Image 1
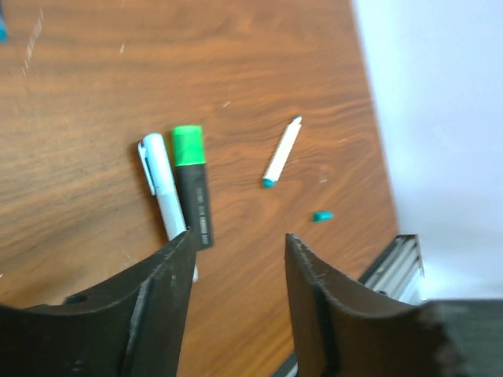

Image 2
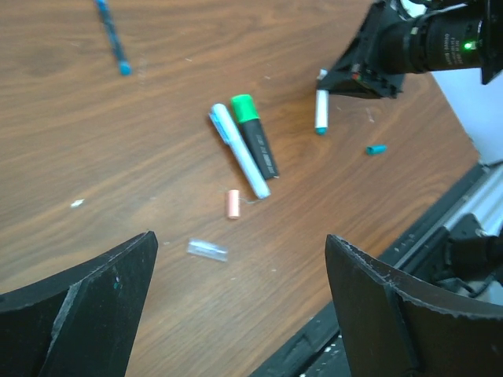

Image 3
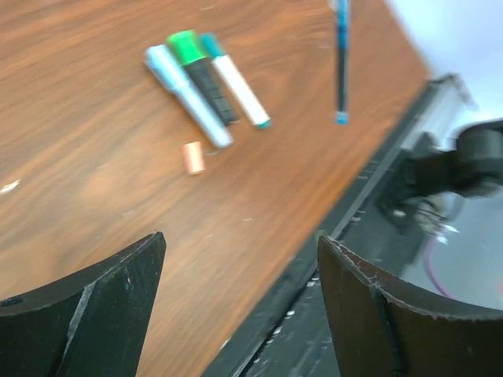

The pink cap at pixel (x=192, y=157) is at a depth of 30.5 cm.
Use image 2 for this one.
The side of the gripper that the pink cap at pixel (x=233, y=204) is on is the left.
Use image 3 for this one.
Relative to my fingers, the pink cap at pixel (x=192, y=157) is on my left.
